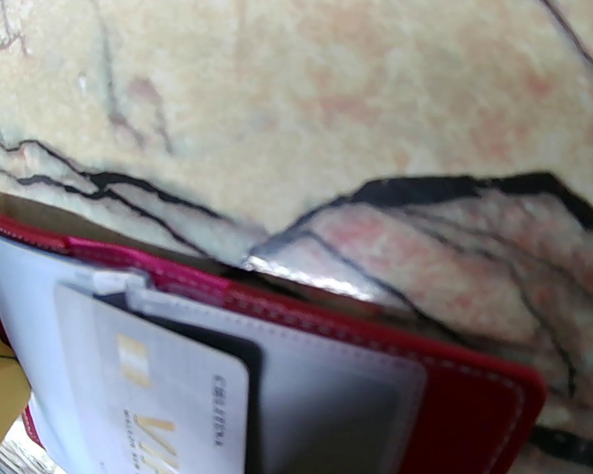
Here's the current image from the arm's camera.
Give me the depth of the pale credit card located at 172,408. 3.4 inches
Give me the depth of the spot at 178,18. 2.8 inches
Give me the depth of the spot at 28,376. 4.7 inches
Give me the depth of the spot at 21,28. 3.5 inches
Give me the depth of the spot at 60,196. 3.8 inches
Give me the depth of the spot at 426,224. 2.5 inches
